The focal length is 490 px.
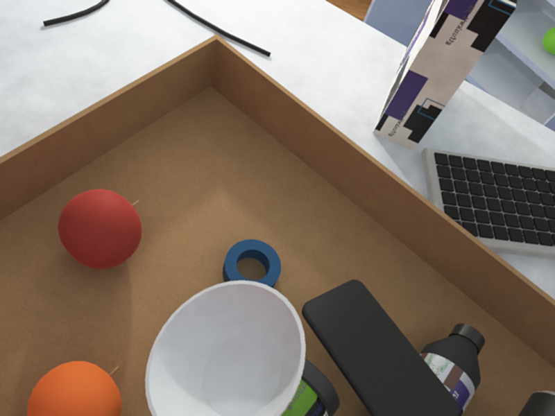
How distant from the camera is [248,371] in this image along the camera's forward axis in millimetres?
365

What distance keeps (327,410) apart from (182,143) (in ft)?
1.041

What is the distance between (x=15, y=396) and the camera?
385 millimetres

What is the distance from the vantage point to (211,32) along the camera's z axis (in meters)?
0.650

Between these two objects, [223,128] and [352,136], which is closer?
[223,128]

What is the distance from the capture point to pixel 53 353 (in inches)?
16.02

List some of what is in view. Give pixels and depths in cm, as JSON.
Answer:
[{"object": "phone", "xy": [376, 355], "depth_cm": 40.8}, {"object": "bowl", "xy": [227, 354], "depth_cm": 37.9}]

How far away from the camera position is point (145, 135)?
21.21 inches

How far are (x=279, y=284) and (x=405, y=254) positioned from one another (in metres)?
0.146

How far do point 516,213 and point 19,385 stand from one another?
0.540 meters

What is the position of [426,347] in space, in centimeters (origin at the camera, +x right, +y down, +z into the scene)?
(13.5, 12.7, 44.6)

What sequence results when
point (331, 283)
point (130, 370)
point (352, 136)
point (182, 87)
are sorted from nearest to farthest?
1. point (130, 370)
2. point (331, 283)
3. point (182, 87)
4. point (352, 136)

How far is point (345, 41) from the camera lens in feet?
2.286

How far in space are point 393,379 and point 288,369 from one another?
3.98 inches

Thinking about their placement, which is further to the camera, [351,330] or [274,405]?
[351,330]

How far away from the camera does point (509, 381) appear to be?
479mm

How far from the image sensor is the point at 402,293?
504 mm

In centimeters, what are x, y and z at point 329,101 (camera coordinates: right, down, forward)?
(6.7, -13.7, 62.9)
